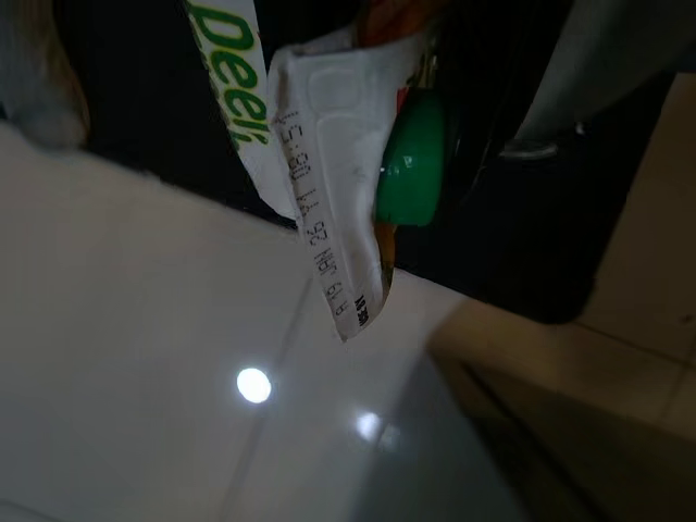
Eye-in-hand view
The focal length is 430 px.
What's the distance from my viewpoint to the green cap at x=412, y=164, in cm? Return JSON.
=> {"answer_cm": 6.9}
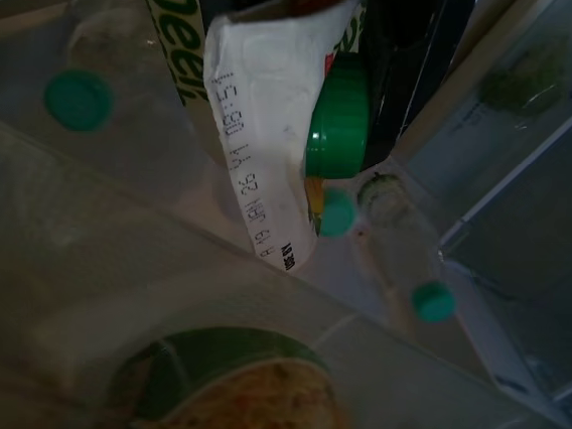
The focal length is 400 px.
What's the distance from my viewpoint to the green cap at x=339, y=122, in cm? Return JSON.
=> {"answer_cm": 7.3}
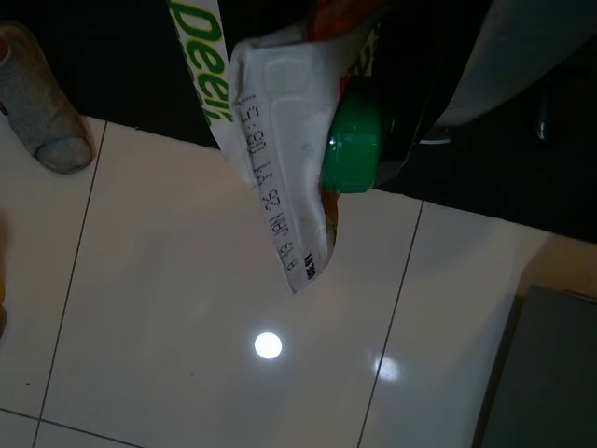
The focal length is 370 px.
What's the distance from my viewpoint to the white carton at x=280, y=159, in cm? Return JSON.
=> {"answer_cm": 6.6}
